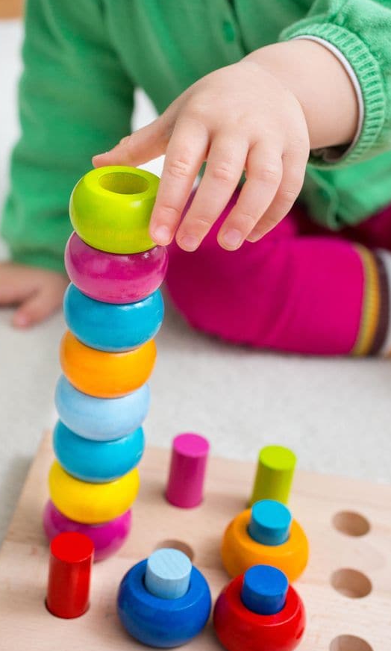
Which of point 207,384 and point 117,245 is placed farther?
point 207,384

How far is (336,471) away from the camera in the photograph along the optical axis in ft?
2.45

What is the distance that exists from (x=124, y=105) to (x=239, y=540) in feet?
1.81

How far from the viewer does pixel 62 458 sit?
55 cm

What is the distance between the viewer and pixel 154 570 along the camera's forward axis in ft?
1.70

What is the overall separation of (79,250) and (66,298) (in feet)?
0.14

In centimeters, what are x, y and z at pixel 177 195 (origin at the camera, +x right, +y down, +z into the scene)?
(-1, -7, 45)

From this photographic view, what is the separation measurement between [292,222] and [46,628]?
55 cm

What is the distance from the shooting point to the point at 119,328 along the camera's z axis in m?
0.49

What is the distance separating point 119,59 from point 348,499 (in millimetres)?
522

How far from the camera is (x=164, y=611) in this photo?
510mm

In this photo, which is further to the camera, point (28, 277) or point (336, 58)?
point (28, 277)

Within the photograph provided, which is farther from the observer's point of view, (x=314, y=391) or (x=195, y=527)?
(x=314, y=391)

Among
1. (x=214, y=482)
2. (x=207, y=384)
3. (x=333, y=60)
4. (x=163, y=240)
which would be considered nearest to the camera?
(x=163, y=240)

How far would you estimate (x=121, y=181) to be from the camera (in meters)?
0.49

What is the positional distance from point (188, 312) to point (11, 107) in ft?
2.08

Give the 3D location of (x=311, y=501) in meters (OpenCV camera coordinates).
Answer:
(0.09, 0.13, 0.65)

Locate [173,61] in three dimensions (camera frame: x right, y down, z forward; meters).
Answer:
(-0.02, -0.26, 0.86)

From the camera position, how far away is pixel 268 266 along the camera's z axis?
878 mm

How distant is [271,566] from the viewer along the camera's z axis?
0.54 metres

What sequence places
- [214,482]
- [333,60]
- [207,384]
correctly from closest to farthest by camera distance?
[333,60] → [214,482] → [207,384]

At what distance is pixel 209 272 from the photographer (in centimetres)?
87

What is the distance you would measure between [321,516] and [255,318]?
11.0 inches
